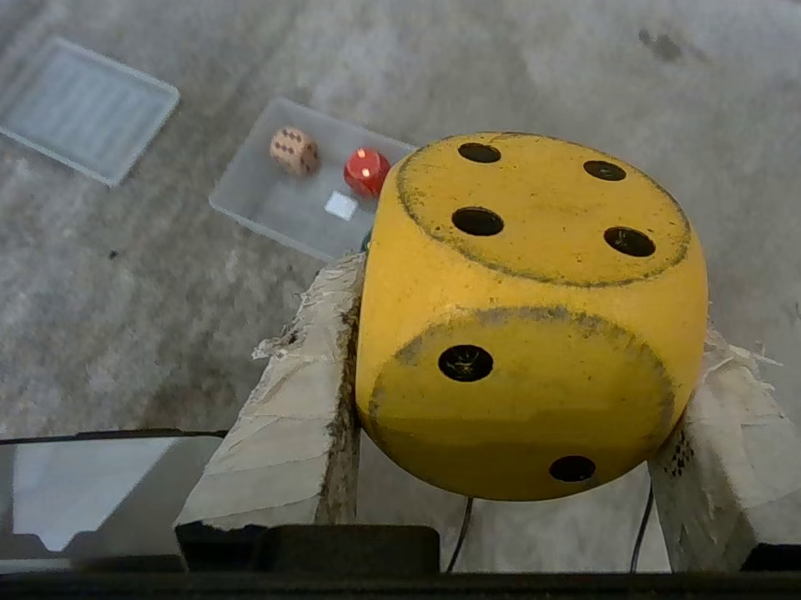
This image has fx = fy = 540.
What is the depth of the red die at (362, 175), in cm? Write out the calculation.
Physical size ~ 6.2 cm
Opposite edges: (356, 193), (373, 150)
Apparent size = sqrt((373 - 356)**2 + (193 - 150)**2) = 46 px
Depth = focal length * physical size / apparent size = 540 * 6.2 / 46 = 72.8 cm
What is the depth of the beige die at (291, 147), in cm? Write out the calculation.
Physical size ~ 7.2 cm
Opposite edges: (275, 133), (315, 168)
Apparent size = sqrt((315 - 275)**2 + (168 - 133)**2) = 53 px
Depth = focal length * physical size / apparent size = 540 * 7.2 / 53 = 73.4 cm
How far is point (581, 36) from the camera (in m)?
0.816
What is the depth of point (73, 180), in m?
0.821
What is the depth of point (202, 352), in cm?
72.6
